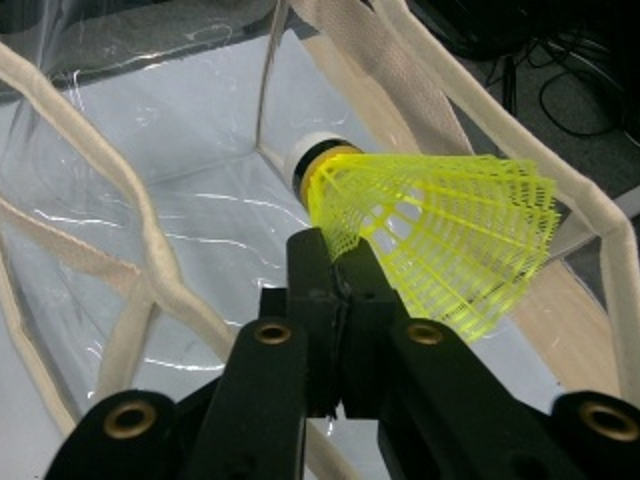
(1) Please estimate how far the point at column 275, row 333 lies from the point at column 467, row 373.
(a) 0.3 inches
(b) 0.6 inches
(c) 1.2 inches
Solution: c
(2) So how far away from us is the point at column 467, row 373 in this picture?
(a) 0.6 inches
(b) 1.3 inches
(c) 0.3 inches
(d) 2.5 inches
Solution: d
(3) Determine the additional camera distance of the point at column 557, row 95 over the point at column 615, row 329.
(a) 100.3 inches
(b) 52.5 inches
(c) 27.5 inches
(d) 14.4 inches
Solution: b
(4) How far apart, point to point, are the point at column 43, row 21 and the point at column 549, row 169?
(a) 8.1 inches
(b) 33.1 inches
(c) 16.3 inches
Solution: a
(5) Is the point at column 549, row 169 nearer to the camera than the point at column 43, row 21, or the other way round?
(a) the point at column 43, row 21
(b) the point at column 549, row 169
Solution: b
(6) Depth ordering question: the point at column 275, row 333 in front of the point at column 627, row 245 relative to the camera?
(a) Yes
(b) No
Solution: a
(7) Checking: how far is the point at column 615, row 329 from the point at column 627, row 245?
(a) 5.5 inches
(b) 3.1 inches
(c) 1.7 inches
(d) 0.9 inches
Solution: d
